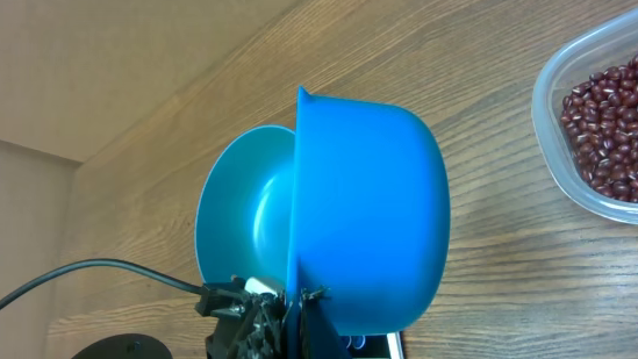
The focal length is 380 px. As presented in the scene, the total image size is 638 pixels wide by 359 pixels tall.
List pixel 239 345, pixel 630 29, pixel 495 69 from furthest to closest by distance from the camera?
pixel 495 69 → pixel 630 29 → pixel 239 345

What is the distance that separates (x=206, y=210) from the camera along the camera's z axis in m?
0.384

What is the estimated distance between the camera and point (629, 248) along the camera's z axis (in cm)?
25.3

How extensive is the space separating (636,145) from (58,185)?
1074 millimetres

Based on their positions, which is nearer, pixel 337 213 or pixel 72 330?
pixel 337 213

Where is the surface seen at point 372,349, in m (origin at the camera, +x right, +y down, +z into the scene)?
(0.045, 0.144, 0.323)

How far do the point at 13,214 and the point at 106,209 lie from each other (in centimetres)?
25.7

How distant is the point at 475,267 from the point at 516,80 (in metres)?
0.158

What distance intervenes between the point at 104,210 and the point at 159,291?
0.310 metres

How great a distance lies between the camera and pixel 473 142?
330 mm

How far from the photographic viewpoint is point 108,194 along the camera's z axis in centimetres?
77.6

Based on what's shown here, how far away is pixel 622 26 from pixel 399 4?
235 mm

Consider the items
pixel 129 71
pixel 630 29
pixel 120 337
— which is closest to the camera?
pixel 120 337

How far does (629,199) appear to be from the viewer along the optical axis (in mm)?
218

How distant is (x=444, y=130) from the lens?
13.75 inches

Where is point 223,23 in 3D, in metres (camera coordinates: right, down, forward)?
(-0.143, -0.232, 0.552)

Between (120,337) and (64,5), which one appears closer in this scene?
(120,337)

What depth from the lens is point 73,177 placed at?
92.7 cm

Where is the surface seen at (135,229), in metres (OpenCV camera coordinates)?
(-0.334, 0.091, 0.666)

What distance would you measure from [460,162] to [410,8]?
0.599ft

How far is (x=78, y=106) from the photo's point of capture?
698 mm

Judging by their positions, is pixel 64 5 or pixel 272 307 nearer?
pixel 272 307

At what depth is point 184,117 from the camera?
2.136ft
